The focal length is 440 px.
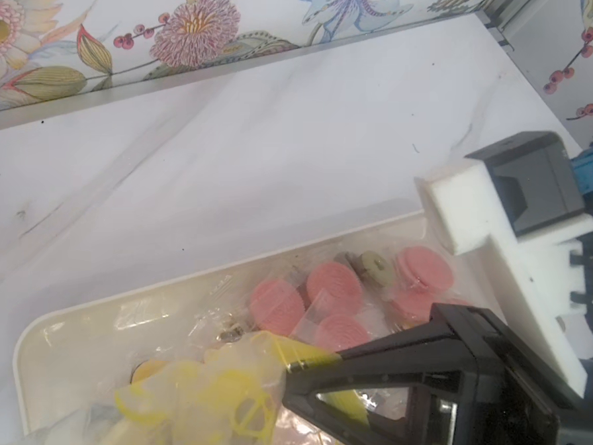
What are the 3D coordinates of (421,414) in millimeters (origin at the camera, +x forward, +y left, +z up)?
(205, -50, -76)

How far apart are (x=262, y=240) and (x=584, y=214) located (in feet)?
0.757

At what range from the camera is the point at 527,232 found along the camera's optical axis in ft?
0.624

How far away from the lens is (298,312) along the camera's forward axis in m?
0.338

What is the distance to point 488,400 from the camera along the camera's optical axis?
19.3 cm

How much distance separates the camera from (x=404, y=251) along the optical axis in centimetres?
42.0

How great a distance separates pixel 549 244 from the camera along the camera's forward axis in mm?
187

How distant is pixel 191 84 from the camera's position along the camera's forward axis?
42.6cm

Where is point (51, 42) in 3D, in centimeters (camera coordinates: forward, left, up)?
(32.8, 19.8, 13.8)

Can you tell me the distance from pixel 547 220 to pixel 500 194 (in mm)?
19

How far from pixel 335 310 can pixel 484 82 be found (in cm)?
37.5

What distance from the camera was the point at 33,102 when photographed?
36.7 cm

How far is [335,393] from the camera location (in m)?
0.219

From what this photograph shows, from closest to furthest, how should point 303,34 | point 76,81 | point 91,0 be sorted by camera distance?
point 91,0 < point 76,81 < point 303,34

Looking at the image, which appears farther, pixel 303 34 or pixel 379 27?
pixel 379 27

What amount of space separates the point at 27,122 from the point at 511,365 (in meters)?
0.373

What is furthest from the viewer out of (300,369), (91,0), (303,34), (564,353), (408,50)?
(408,50)

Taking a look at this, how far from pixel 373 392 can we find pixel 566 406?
7.1cm

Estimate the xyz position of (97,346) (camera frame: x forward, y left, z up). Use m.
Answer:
(0.286, 0.138, -0.081)

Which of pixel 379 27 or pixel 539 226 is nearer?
pixel 539 226

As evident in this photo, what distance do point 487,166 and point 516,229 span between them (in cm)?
2.4

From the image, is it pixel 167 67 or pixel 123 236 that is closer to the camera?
pixel 123 236

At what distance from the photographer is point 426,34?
59.3cm
